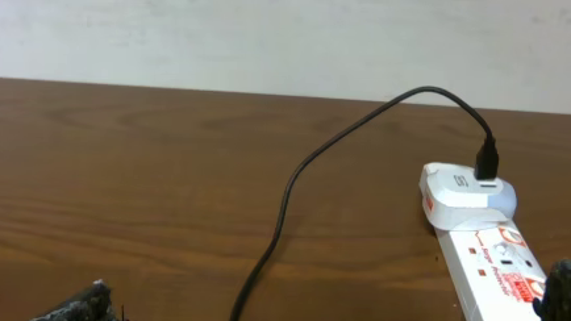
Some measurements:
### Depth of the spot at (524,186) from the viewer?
439 millimeters

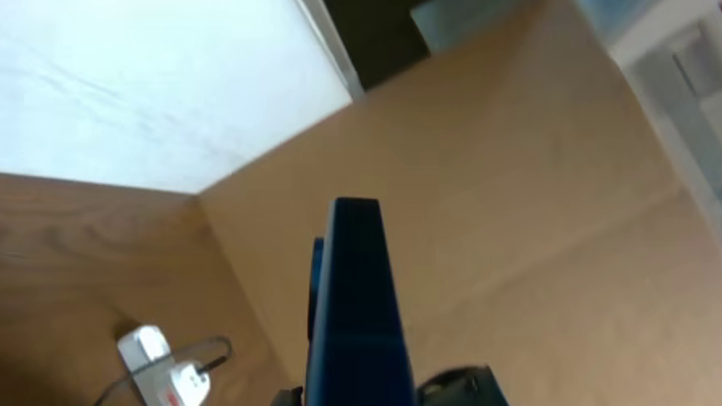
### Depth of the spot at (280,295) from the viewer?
979 millimeters

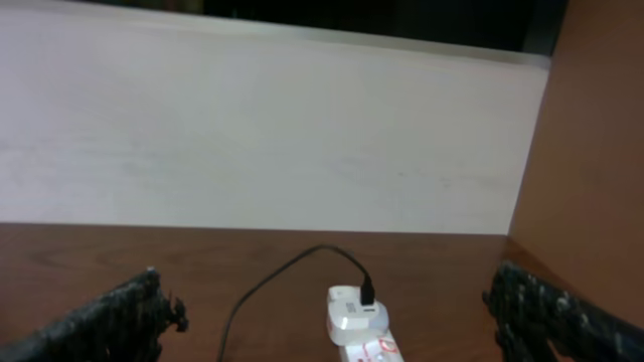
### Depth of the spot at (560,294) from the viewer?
67 millimeters

